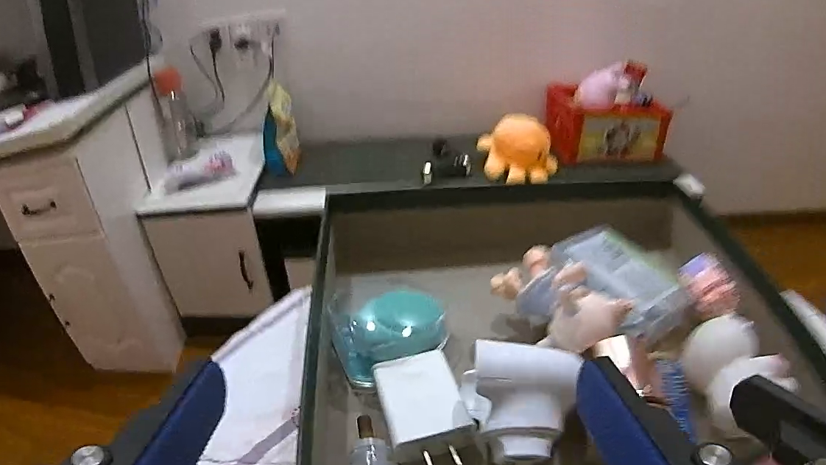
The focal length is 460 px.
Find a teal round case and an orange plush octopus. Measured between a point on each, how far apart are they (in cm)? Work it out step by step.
Teal round case: at (397, 327), depth ≈ 23.5 cm
Orange plush octopus: at (515, 149), depth ≈ 103.6 cm
Difference across the image ≈ 37.3 cm
Depth difference = 103.6 - 23.5 = 80.1 cm
Straight-line distance = √(difference across the image² + depth difference²) = √(37.3² + 80.1²) = 88.4 cm
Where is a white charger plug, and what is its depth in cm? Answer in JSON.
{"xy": [423, 407], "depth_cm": 20.1}
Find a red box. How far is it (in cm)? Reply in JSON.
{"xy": [606, 124], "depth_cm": 108.8}
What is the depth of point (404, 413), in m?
0.20
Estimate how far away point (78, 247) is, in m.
0.83
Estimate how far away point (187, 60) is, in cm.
112.3
